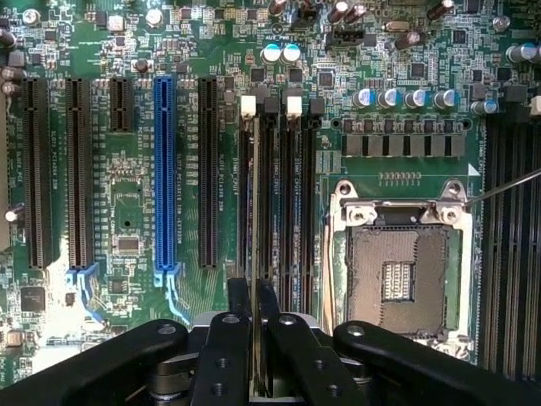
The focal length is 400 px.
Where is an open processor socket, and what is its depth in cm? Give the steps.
Location: (398, 271)
Endpoints: (324, 267), (471, 269)
Size in the image = sqrt((471 - 324)^2 + (269 - 267)^2) = 147 px
True size ≈ 7.6 cm
Depth = focal length * true size / size in the image = 400 * 7.6 / 147 = 20.7 cm
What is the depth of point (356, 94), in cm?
18.7
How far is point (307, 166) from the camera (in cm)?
19.1
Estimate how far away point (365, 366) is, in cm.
9.5
